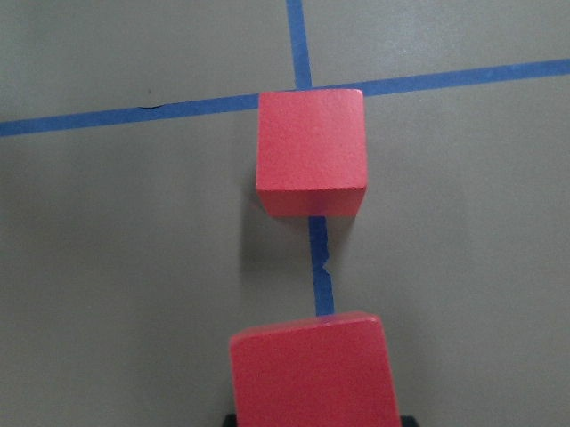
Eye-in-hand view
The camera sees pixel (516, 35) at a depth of 0.247 metres.
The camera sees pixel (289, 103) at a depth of 0.195 metres.
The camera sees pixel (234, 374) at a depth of 0.140 metres.
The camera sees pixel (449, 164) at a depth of 0.233 metres.
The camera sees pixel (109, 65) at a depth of 0.268 metres.
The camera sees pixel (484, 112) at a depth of 0.238 metres.
